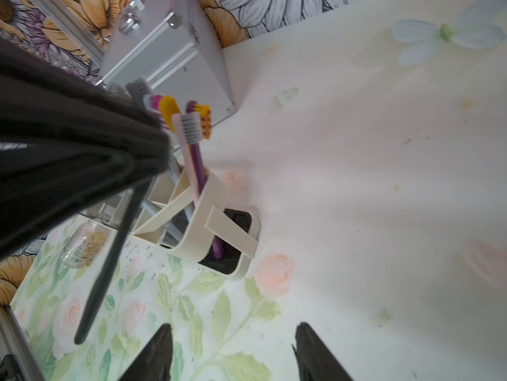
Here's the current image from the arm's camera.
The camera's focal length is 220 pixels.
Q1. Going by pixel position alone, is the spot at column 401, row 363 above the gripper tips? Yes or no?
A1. no

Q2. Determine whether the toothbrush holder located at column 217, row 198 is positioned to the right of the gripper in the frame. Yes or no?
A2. no

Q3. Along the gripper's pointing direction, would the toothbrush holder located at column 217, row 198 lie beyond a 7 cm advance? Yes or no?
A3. yes

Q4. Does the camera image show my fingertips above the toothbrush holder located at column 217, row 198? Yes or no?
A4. no

